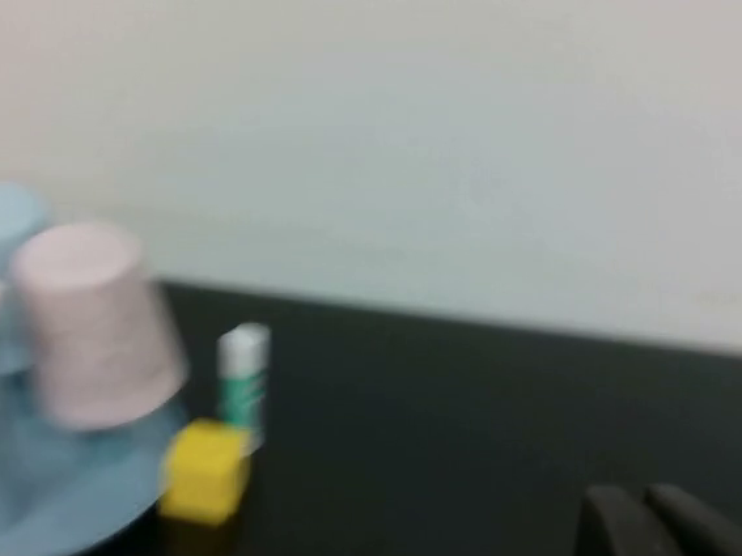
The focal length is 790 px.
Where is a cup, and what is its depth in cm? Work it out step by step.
Location: (109, 353)
Opposite edges: (61, 225), (127, 421)
Size in the image = √((127 − 61)² + (421 − 225)²) = 207 px
True size ≈ 9.1 cm
Distance = focal length × true size ÷ size in the image = 790 × 9.1 ÷ 207 = 34.7 cm
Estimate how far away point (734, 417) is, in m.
0.52
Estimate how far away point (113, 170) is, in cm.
57.2
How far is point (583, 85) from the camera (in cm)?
48.9
